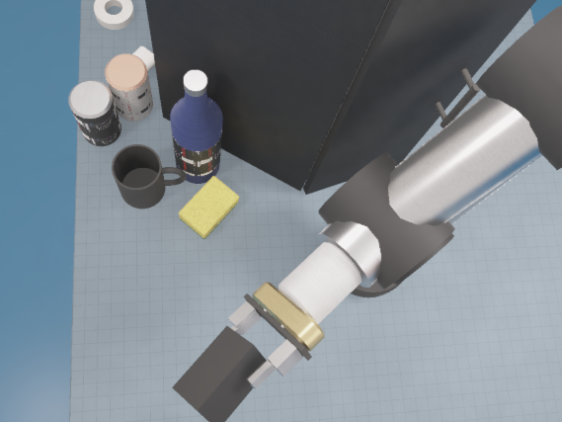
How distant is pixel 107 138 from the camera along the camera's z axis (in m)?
1.05

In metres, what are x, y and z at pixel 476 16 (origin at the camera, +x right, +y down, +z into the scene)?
(0.203, -0.202, 0.643)

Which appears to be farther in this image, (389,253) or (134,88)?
(134,88)

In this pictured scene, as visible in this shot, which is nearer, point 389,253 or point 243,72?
point 389,253

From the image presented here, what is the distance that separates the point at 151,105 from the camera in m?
1.09

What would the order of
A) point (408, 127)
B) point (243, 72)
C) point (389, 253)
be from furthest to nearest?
1. point (408, 127)
2. point (243, 72)
3. point (389, 253)

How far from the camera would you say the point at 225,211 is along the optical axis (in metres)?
1.04

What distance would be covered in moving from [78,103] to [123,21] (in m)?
0.24

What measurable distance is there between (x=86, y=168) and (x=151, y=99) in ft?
0.53

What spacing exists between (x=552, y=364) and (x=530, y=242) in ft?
0.70

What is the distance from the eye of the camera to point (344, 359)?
1.02 metres

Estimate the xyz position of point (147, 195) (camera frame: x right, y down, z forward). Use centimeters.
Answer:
(-21.1, -2.5, 99.5)

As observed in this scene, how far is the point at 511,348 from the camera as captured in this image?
106.1cm

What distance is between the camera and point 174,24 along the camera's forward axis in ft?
2.61

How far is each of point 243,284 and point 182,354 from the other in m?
0.15

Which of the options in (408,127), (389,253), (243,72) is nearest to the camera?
(389,253)

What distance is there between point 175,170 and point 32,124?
3.114 ft

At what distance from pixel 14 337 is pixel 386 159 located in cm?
124.7

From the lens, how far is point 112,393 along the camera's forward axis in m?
0.97

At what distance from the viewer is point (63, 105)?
178.4 cm

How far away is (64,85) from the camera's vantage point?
180.1 centimetres

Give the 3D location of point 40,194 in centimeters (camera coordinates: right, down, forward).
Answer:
(-65.0, -4.6, 170.5)

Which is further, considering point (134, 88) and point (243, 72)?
point (134, 88)
